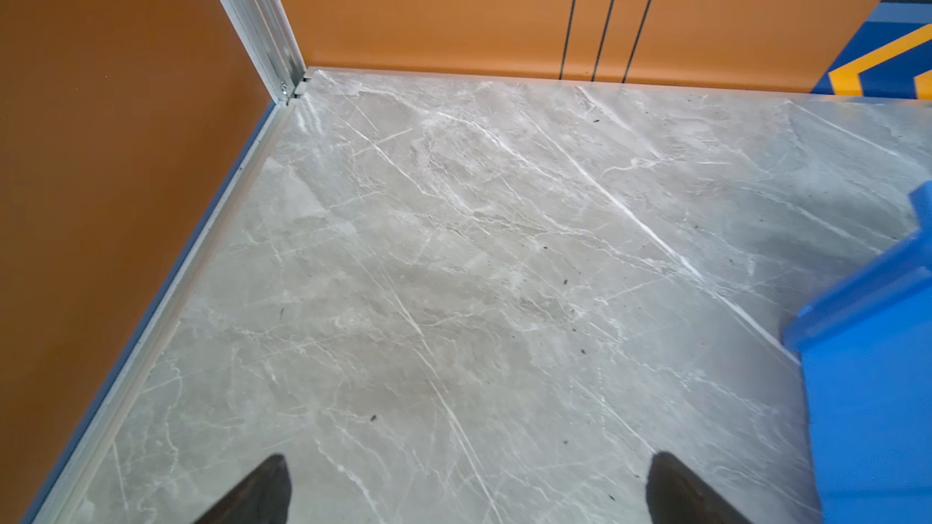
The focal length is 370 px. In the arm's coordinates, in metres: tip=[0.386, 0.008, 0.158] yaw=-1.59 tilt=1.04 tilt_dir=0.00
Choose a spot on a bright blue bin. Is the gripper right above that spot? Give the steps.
Bright blue bin: pixel (900, 340)
Going straight down, the gripper lands at: (475, 503)
Gap right in the picture ≈ 0.210 m
Gap up in the picture ≈ 0.059 m
Picture right, in the arm's axes = (cos(yaw), sin(yaw)) = (cos(-1.59), sin(-1.59)) = (-0.019, -1.000)
Picture up, in the arm's axes = (-sin(yaw), cos(yaw)) = (1.000, -0.019)
Move = gap right × picture right + gap up × picture up = 0.210 × (-0.019, -1.000) + 0.059 × (1.000, -0.019) = (0.055, -0.211) m
New position = tip + move = (0.386, 0.008) + (0.055, -0.211) = (0.441, -0.203) m
Distance to move = √(0.055² + (-0.211)²) = 0.218 m
Lined up (within 0.02 m)? 0.218 ≥ 0.02, so no
